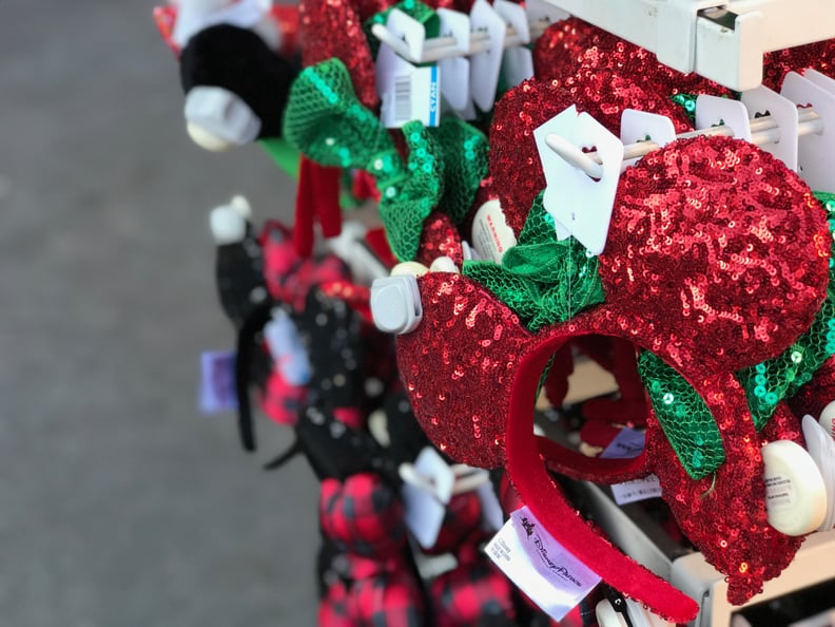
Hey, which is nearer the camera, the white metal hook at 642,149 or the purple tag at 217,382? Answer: The white metal hook is the nearer one.
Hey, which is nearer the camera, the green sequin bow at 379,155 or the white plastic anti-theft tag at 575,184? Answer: The white plastic anti-theft tag is the nearer one.
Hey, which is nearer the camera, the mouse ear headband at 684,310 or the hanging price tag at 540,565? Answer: The mouse ear headband is the nearer one.
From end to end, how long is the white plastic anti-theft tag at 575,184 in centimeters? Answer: close to 6.6 cm
